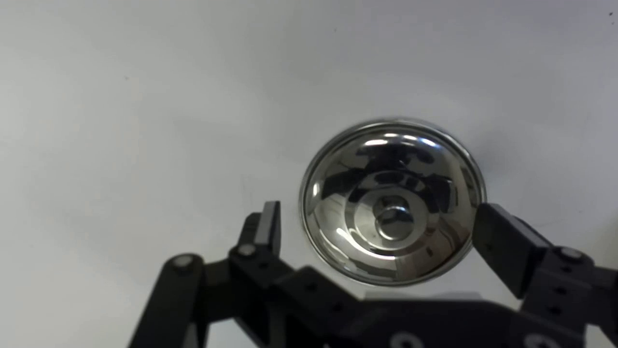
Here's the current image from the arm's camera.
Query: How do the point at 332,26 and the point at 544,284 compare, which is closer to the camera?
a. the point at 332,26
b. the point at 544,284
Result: b
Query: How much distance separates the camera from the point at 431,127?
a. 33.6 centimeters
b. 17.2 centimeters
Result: b
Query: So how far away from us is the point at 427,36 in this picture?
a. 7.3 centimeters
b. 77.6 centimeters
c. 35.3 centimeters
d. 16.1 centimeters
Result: d
